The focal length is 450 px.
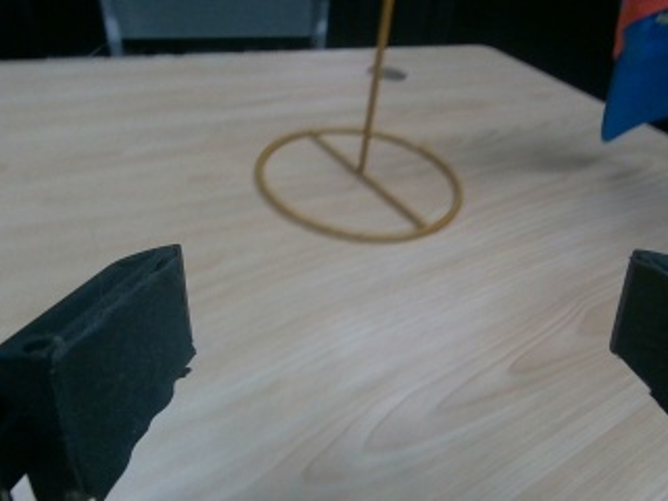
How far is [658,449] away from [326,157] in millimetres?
290

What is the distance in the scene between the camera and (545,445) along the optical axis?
0.199 m

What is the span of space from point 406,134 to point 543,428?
0.976 feet

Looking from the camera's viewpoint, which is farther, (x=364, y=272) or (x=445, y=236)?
(x=445, y=236)

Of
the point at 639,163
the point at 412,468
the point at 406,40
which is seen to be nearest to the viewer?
the point at 412,468

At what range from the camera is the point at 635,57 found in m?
0.319

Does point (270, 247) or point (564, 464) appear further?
point (270, 247)

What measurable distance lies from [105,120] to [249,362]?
0.277 meters

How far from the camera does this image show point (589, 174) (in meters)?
0.411

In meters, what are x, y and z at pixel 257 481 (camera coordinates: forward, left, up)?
(0.177, 0.029, -0.090)

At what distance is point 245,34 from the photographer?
1.736m

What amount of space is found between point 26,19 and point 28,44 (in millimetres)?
78

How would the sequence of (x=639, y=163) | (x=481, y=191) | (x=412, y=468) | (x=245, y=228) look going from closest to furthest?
1. (x=412, y=468)
2. (x=245, y=228)
3. (x=481, y=191)
4. (x=639, y=163)

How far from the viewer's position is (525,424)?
0.206 meters

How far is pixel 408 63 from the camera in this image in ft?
1.954

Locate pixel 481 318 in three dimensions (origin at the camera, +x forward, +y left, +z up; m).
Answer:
(0.255, -0.085, -0.039)

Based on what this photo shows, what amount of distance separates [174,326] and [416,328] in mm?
177

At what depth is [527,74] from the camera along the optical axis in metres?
0.624

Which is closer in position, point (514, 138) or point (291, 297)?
point (291, 297)

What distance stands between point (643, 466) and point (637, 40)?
0.940 ft

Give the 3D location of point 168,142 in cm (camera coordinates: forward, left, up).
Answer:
(36.8, 13.1, 8.6)

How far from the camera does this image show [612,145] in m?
0.472

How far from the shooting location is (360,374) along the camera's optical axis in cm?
21.9
